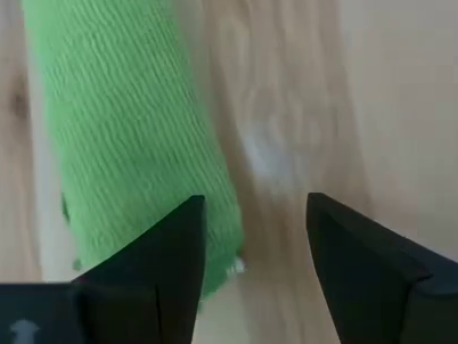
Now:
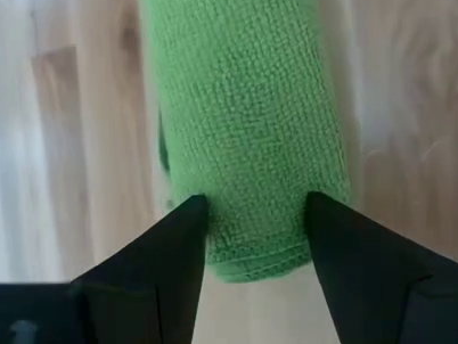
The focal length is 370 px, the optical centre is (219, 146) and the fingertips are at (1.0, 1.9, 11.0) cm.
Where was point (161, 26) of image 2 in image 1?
[53, 82]
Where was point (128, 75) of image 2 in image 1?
[17, 137]
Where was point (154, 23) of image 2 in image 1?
[46, 80]
